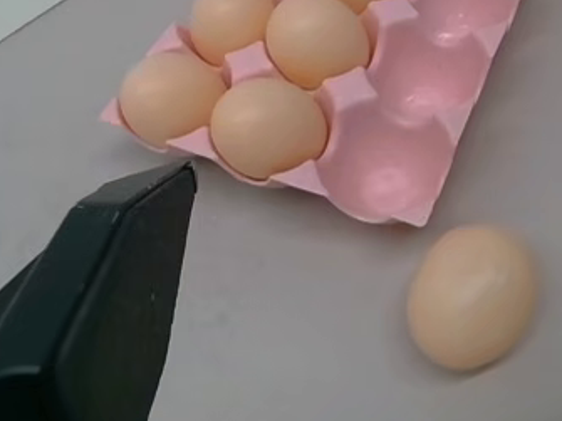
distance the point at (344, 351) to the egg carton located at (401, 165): 2.9 in.
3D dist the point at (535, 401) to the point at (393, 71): 5.4 in.
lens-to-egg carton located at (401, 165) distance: 9.7 in.
